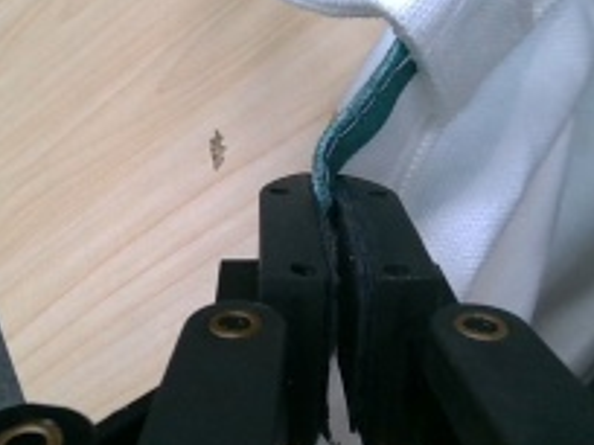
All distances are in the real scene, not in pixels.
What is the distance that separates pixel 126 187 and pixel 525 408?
0.678 feet

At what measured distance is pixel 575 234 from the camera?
0.186 metres

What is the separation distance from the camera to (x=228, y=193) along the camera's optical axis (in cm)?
23.0

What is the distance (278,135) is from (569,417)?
18.0 cm

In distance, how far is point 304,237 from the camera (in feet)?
0.312

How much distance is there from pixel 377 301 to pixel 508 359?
0.019 meters

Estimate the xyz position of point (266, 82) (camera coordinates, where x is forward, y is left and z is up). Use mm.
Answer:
(239, 12, 53)

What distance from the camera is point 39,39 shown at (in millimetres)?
285

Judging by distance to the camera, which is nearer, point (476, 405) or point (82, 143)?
point (476, 405)

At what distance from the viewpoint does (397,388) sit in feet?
0.280

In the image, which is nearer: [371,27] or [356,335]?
[356,335]

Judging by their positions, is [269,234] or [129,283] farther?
[129,283]

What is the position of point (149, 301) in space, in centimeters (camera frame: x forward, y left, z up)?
(22.8, 5.3, -2.9)

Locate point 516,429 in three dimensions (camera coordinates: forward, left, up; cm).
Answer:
(5.9, -2.0, -1.9)

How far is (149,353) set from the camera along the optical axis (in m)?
0.222

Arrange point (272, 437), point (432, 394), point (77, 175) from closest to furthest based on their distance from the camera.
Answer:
point (272, 437)
point (432, 394)
point (77, 175)

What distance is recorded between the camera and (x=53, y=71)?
0.276 metres

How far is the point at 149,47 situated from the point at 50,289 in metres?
0.106

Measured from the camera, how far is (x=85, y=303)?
236 mm

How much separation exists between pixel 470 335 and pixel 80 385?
0.615ft

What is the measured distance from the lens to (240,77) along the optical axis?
0.799ft

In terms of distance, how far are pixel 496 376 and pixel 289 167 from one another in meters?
0.165

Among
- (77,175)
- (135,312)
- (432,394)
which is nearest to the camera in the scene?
(432,394)
